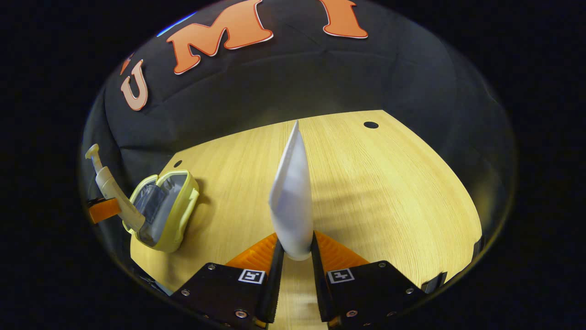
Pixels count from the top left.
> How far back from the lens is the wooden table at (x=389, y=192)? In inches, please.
About 10.1 inches
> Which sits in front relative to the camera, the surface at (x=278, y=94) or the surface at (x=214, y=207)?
The surface at (x=214, y=207)
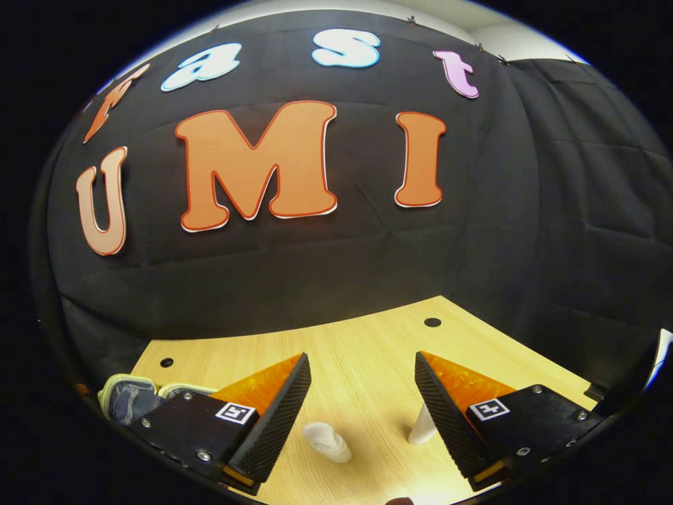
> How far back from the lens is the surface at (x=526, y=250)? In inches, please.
About 23.5 inches
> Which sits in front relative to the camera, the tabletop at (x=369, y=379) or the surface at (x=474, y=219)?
The tabletop at (x=369, y=379)
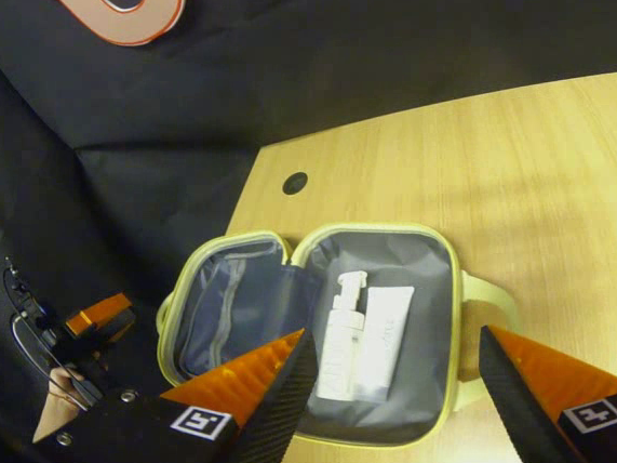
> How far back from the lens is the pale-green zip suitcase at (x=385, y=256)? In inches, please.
About 17.0 inches
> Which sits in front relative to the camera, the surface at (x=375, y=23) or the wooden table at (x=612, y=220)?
The wooden table at (x=612, y=220)
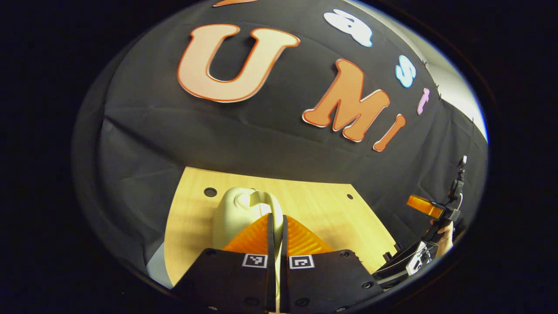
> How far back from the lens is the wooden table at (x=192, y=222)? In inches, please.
About 15.7 inches
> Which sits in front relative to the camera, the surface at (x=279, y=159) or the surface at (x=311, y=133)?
The surface at (x=311, y=133)
